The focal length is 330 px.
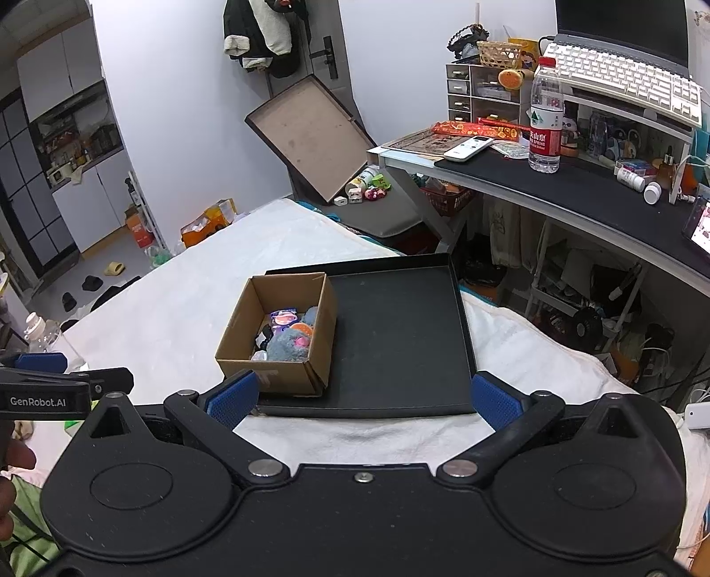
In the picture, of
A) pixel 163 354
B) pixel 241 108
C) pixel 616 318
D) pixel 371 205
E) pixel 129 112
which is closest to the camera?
pixel 163 354

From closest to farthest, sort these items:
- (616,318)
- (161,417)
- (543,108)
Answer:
(161,417) → (543,108) → (616,318)

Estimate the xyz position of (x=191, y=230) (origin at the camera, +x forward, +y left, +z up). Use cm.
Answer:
(151.9, 88.6, 32.2)

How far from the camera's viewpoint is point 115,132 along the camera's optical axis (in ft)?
6.879

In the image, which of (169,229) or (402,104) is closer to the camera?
(402,104)

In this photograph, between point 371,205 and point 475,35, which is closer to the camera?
point 475,35

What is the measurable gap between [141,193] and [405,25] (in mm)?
1579

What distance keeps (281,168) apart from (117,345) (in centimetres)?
161.3

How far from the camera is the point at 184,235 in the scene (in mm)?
1517

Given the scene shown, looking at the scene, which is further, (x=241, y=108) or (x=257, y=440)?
(x=241, y=108)

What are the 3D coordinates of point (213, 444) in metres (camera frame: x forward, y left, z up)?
(0.062, 0.033, -0.033)

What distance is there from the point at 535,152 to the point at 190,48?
5.828ft

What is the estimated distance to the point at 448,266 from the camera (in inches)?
26.89

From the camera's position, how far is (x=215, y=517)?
0.040m

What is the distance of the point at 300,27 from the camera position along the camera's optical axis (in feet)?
3.832

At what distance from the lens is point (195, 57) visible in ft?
4.175

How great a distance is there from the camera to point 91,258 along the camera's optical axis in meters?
2.131

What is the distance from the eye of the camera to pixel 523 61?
600 mm

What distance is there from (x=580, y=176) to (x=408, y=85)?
0.781 m

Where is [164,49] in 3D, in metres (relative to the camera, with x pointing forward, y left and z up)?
(1.133, 1.043, 1.273)

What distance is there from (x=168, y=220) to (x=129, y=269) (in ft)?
1.925

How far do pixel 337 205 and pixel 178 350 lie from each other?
68.6cm

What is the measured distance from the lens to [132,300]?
792 mm
